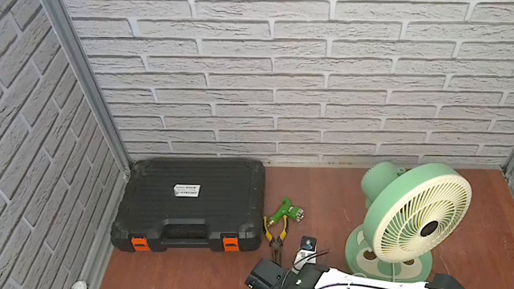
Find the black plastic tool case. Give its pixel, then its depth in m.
(174, 204), 1.058 m
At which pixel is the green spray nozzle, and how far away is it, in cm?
(286, 208), 109.4 cm
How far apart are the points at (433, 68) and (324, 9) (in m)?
0.319
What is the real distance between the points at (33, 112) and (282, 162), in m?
0.651
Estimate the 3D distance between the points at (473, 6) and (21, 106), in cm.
97.7
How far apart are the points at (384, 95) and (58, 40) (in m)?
0.800
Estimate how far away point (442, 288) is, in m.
0.529
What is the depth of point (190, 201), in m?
1.065
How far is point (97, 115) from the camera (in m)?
1.083
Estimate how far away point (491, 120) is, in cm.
114.4
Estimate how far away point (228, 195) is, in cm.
106.0
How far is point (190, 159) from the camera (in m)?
1.237
